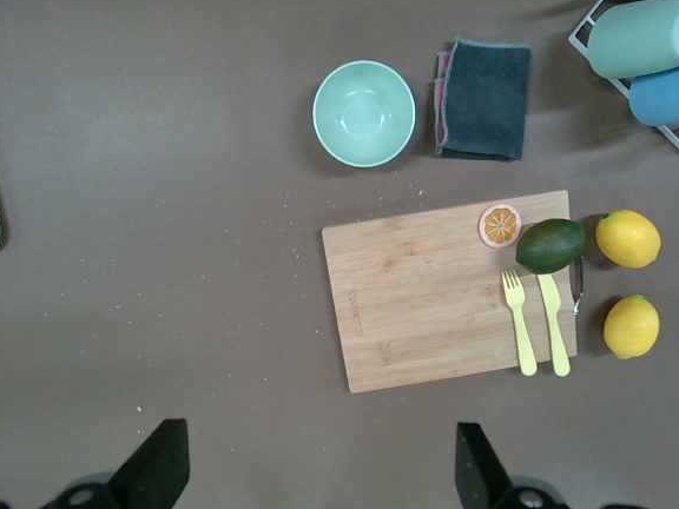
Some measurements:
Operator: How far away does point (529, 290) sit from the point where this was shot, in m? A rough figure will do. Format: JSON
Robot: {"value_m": 0.61}
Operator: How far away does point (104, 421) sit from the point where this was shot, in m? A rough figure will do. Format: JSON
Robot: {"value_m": 0.67}
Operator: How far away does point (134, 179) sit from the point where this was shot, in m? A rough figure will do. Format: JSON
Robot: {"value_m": 0.60}
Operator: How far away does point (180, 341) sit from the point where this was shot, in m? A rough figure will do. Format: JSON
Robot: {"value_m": 0.64}
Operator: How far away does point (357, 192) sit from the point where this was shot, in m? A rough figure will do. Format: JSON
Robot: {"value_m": 0.61}
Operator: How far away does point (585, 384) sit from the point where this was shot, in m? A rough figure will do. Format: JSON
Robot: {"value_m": 0.65}
